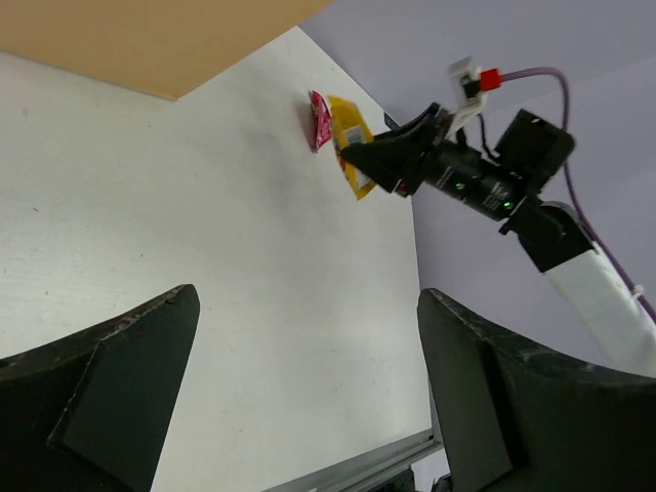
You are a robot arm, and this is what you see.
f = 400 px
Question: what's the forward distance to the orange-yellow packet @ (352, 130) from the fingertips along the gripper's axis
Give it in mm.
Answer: 338mm.

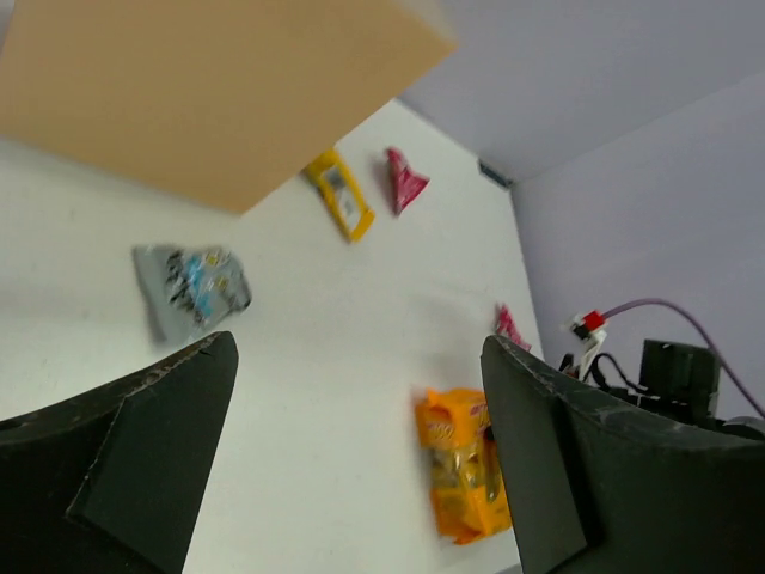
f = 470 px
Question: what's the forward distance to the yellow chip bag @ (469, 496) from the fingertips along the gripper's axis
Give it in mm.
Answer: 71mm.

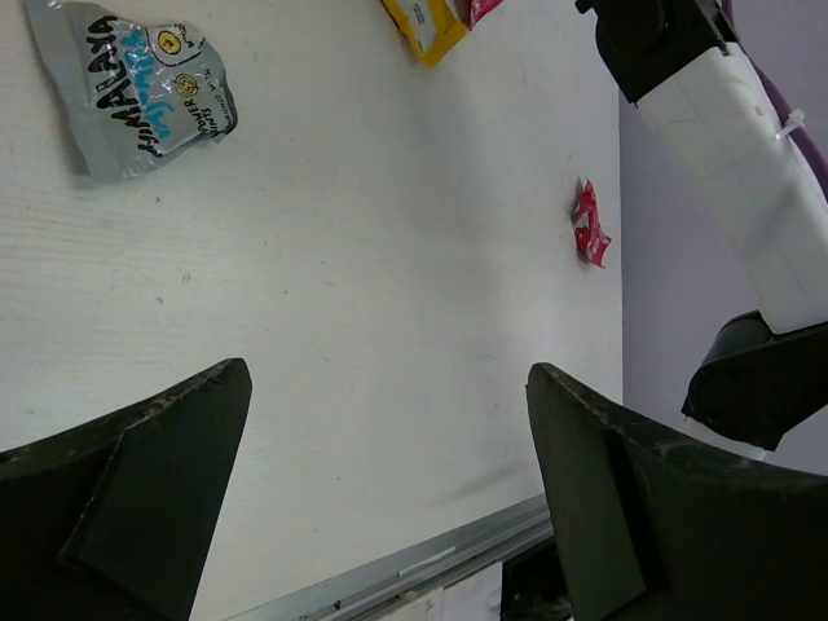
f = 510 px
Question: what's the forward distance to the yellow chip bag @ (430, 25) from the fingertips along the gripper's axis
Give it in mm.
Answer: 363mm.

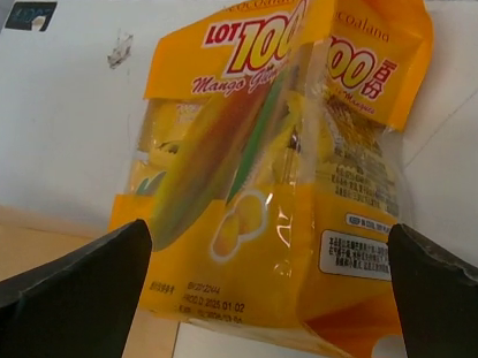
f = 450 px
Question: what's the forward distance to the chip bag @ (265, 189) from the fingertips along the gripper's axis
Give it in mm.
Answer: 11mm.

